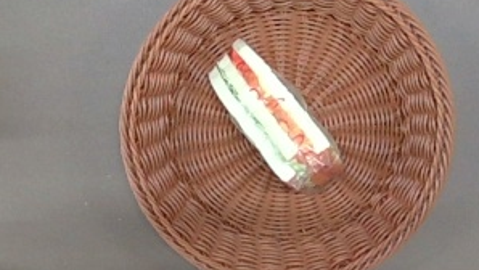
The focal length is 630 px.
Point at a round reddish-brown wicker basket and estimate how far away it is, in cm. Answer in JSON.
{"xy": [176, 198], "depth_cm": 58.6}
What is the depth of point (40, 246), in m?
0.627
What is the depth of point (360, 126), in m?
0.585
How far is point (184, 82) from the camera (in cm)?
58.2
